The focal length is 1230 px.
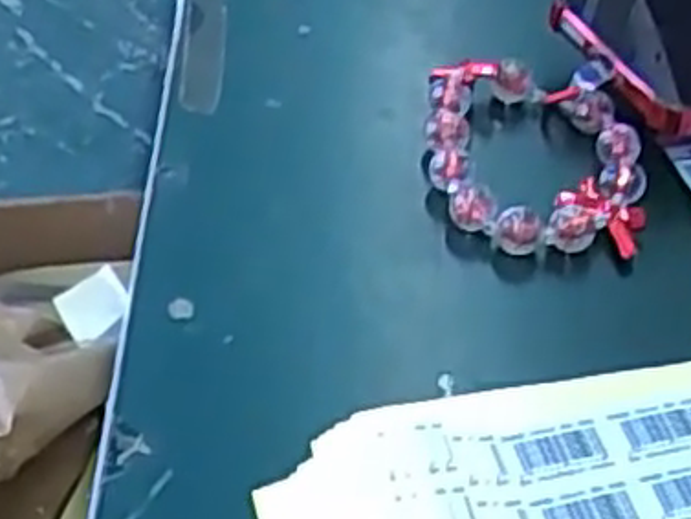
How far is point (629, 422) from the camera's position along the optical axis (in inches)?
13.59

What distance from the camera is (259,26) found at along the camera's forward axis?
48.4cm

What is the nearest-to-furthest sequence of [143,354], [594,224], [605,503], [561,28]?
[605,503], [143,354], [594,224], [561,28]

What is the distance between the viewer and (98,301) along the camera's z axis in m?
1.043

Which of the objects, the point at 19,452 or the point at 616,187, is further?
the point at 19,452

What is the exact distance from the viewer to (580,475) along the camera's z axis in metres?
0.332

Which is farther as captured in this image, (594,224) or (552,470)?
(594,224)

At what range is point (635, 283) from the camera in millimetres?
403

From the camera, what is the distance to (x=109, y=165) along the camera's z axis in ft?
5.010

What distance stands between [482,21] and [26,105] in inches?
46.18

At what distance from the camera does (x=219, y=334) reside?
379mm

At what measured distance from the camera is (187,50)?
1.536 ft

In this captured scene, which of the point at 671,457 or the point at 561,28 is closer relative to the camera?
the point at 671,457

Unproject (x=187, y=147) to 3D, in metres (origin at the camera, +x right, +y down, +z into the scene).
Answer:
(-0.055, -0.039, 0.438)

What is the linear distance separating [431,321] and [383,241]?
3.8cm

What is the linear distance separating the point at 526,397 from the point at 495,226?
7.3cm

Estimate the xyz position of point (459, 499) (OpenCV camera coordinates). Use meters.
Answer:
(0.031, 0.065, 0.328)

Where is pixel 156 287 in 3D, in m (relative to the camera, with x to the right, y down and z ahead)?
(-0.059, 0.009, 0.391)

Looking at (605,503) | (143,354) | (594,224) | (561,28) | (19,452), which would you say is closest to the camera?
(605,503)

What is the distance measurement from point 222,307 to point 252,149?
2.98 inches

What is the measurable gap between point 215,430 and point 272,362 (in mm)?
29

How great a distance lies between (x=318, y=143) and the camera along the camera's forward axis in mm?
441

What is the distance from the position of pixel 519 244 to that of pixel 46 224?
71.7 cm
